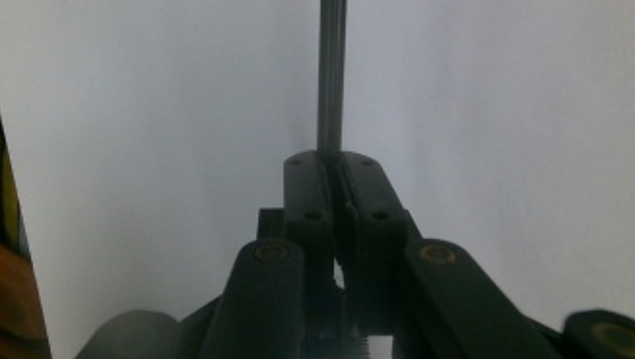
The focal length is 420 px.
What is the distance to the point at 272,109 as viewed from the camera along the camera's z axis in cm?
16.8

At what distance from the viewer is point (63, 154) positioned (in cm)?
17.5

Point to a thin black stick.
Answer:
(331,45)

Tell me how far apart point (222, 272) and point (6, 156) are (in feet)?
0.535

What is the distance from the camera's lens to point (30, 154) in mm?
175

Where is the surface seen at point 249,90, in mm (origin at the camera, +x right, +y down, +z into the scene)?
(-28, -36, 168)

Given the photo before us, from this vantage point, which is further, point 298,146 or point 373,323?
point 298,146

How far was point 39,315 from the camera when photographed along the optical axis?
0.272m

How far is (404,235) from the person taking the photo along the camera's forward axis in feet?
0.249

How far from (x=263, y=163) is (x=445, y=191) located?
0.241 ft

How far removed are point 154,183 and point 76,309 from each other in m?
0.070

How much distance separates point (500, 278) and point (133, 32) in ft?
0.586

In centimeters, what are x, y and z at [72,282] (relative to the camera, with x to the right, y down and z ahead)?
(-10.9, 4.6, 18.3)

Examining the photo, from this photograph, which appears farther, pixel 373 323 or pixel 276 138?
pixel 276 138

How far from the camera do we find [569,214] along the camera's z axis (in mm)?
169

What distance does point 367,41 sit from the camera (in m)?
0.163

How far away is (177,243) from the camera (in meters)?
0.178
